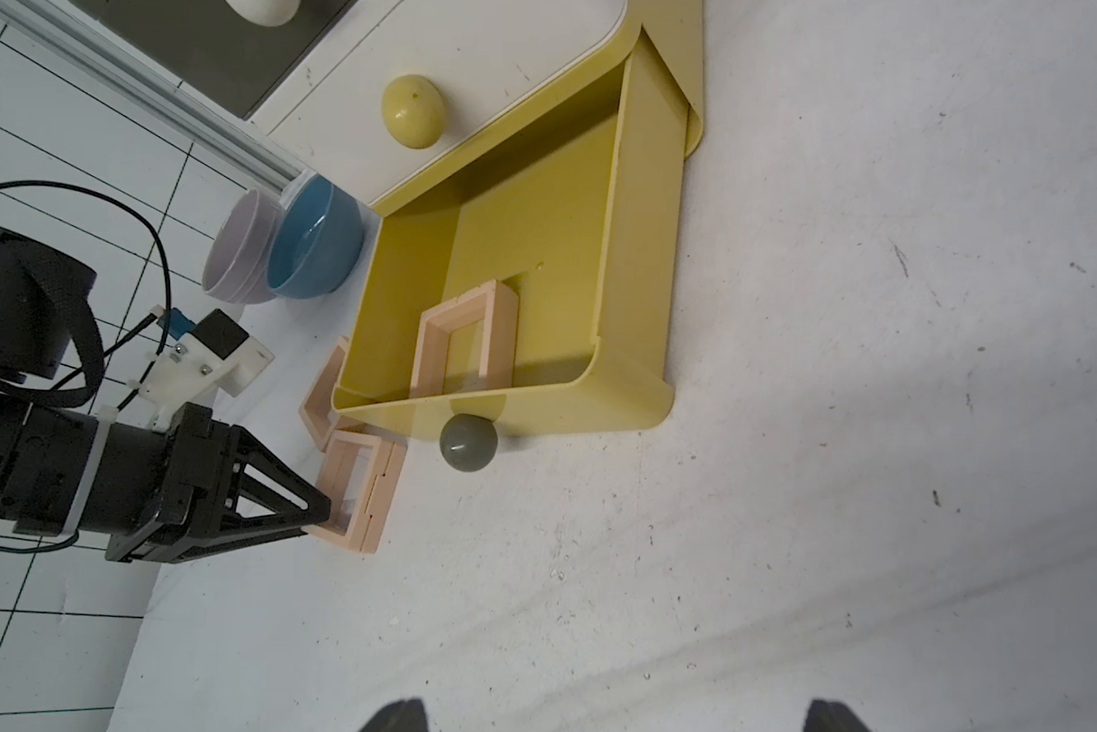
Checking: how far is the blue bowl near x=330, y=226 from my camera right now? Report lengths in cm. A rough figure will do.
48 cm
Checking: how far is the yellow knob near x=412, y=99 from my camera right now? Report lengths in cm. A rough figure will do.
25 cm
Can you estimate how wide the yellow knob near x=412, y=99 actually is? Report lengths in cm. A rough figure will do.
3 cm
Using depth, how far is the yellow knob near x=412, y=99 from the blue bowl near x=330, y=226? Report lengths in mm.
281 mm
